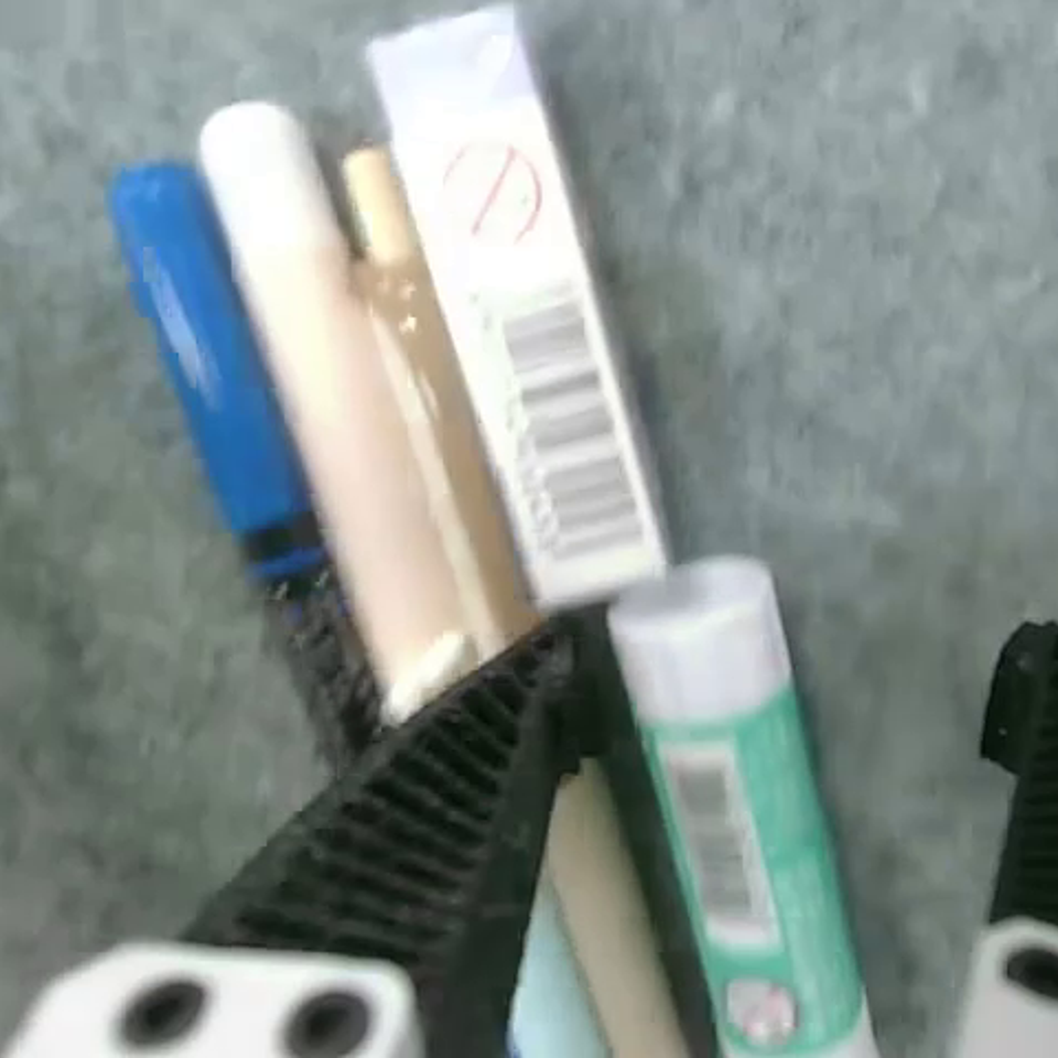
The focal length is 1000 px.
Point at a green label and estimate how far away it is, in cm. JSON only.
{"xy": [713, 816], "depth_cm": 11.3}
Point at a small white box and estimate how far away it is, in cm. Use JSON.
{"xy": [525, 331], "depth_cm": 9.9}
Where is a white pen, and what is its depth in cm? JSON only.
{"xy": [318, 419], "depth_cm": 10.8}
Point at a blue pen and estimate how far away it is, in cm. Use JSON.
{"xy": [208, 353], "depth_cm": 10.8}
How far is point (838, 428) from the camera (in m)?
0.115
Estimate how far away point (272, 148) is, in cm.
10.2
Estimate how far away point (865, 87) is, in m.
0.105
